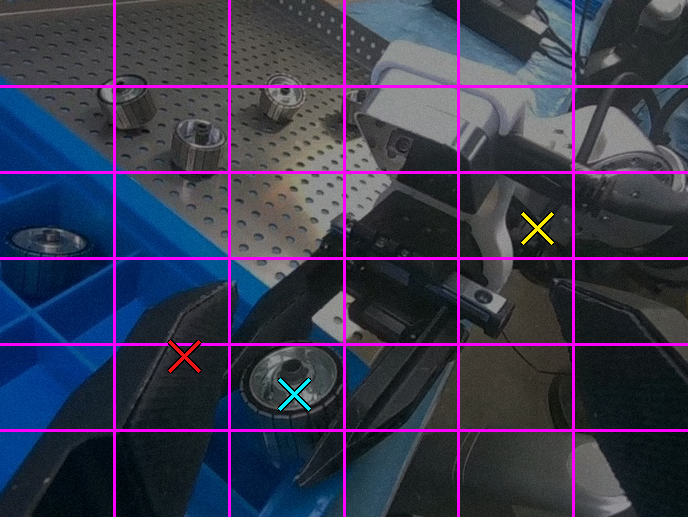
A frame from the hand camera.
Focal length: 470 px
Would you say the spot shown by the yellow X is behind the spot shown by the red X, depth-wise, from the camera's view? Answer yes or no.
yes
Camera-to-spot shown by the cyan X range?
14.7 centimeters
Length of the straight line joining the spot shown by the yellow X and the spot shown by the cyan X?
12.9 centimeters
